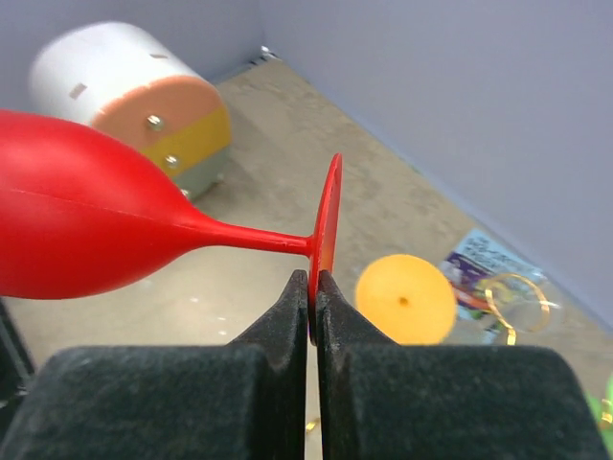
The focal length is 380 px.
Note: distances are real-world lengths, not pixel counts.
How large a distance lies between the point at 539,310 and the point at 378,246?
0.283 metres

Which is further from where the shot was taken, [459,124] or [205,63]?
[205,63]

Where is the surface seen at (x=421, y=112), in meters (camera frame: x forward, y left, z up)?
(0.678, -0.197, 0.222)

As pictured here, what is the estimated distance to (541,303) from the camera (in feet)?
2.038

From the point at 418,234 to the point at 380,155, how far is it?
0.626 feet

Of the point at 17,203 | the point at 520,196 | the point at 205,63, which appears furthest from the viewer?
the point at 205,63

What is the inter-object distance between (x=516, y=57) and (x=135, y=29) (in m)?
0.546

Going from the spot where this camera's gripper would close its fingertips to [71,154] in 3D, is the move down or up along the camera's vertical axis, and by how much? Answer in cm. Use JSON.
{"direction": "up", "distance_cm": 4.5}

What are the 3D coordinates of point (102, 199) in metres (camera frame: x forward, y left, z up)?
(0.133, 0.075, 0.013)

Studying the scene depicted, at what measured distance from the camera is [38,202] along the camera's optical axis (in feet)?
0.417

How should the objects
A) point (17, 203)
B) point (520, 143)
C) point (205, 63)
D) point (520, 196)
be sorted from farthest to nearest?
1. point (205, 63)
2. point (520, 196)
3. point (520, 143)
4. point (17, 203)

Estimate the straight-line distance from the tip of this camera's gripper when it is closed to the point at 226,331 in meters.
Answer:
0.457

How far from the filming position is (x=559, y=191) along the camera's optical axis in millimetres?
560

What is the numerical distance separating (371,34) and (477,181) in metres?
0.324

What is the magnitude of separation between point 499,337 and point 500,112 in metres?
0.343

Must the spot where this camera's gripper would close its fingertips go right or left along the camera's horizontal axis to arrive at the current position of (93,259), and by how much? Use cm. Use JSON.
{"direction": "left", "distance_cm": 7.9}

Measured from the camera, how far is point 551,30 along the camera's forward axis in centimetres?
45.8

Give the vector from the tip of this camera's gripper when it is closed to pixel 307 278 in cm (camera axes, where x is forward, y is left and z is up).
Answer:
(-1.5, 0.1, 0.0)

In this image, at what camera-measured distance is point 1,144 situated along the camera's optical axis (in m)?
0.131

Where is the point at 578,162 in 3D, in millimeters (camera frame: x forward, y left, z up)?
(518, -370, 101)

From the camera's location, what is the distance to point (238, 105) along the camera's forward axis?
812 mm

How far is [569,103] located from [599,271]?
0.272 m

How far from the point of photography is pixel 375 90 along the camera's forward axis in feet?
2.405

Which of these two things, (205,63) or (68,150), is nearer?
(68,150)

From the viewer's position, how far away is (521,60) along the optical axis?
502mm

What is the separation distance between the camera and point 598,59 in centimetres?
43.9
